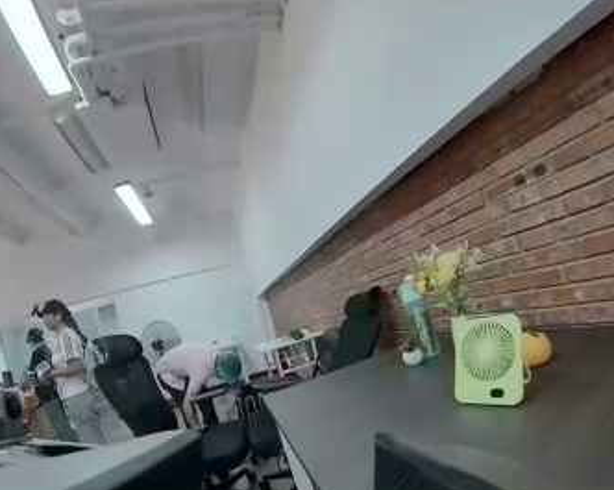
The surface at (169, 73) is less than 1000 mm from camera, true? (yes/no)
No
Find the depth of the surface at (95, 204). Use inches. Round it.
153 in
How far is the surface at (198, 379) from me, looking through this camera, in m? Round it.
2.04 m
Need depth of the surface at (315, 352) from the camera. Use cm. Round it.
240 cm
